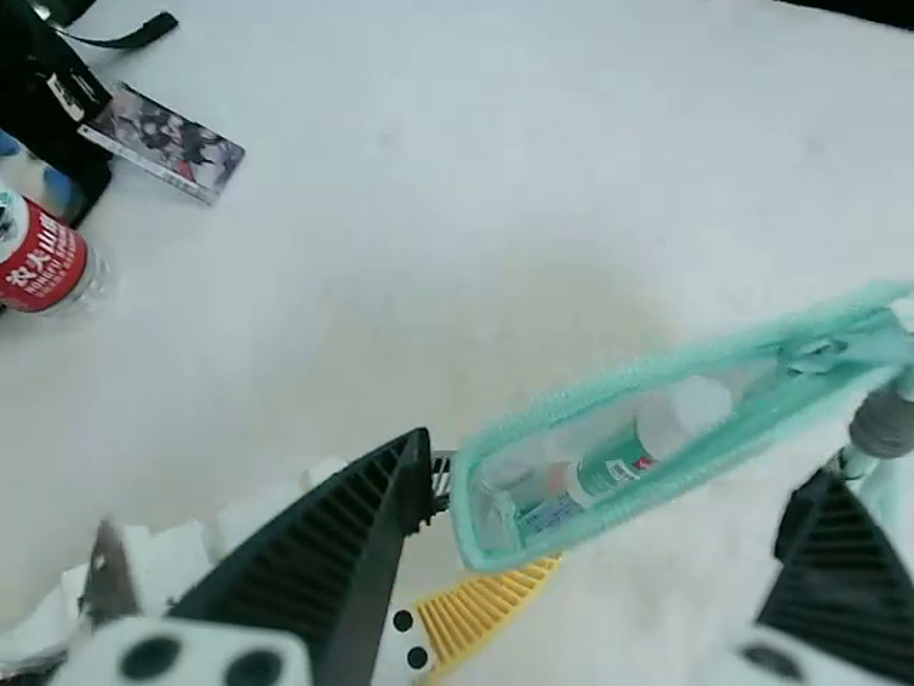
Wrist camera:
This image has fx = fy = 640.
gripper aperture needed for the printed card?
about 48 millimeters
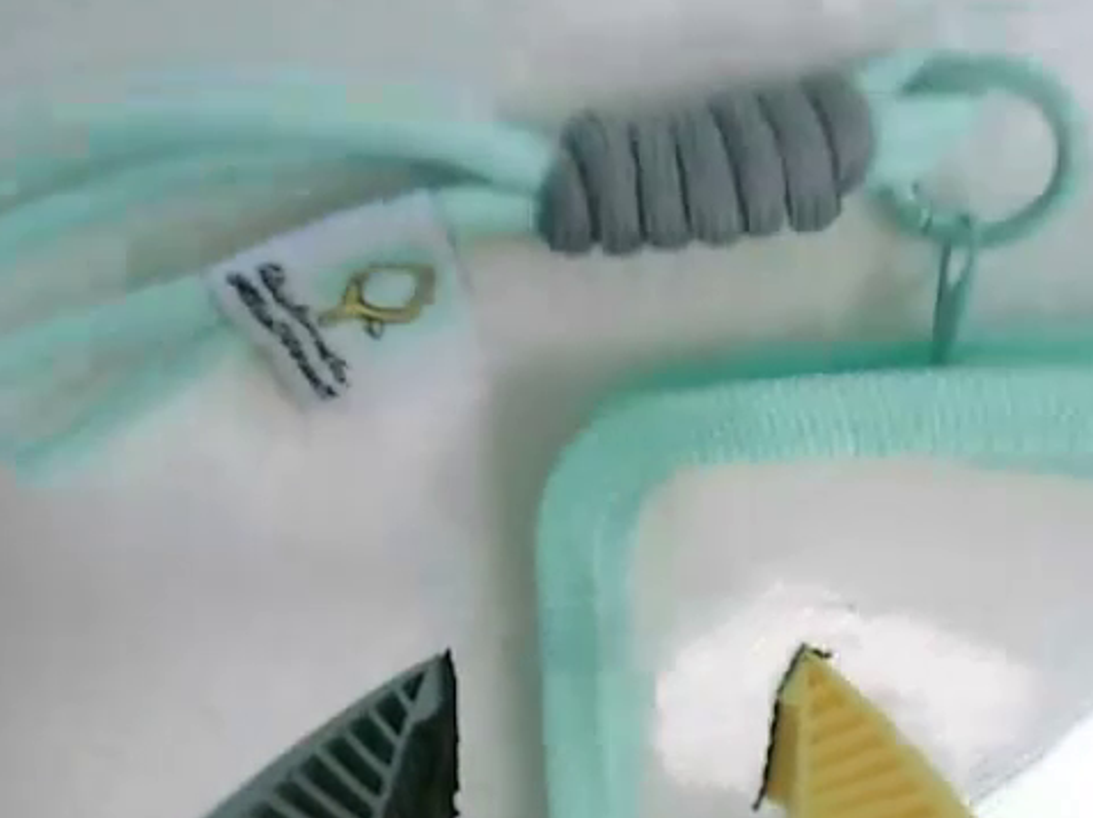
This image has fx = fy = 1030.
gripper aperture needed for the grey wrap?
about 19 millimeters
